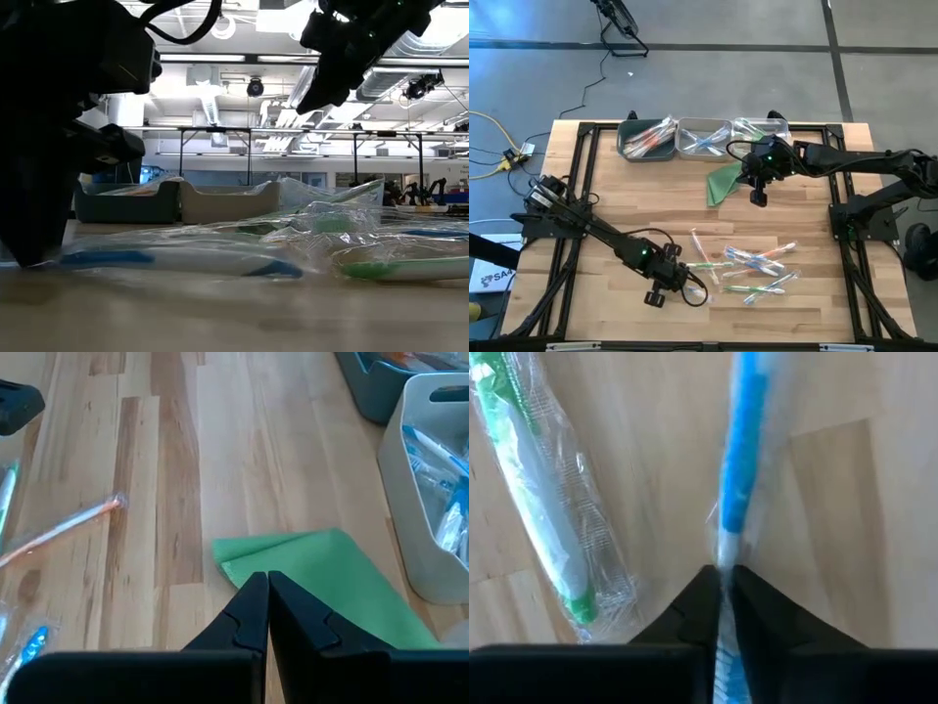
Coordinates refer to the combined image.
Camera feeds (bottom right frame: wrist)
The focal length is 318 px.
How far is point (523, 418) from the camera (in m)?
0.09
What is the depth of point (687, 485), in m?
0.10
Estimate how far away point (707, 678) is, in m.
0.06
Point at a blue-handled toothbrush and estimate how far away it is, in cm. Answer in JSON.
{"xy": [745, 450], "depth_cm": 9.9}
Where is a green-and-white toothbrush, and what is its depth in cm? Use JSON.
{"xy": [537, 499], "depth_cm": 9.1}
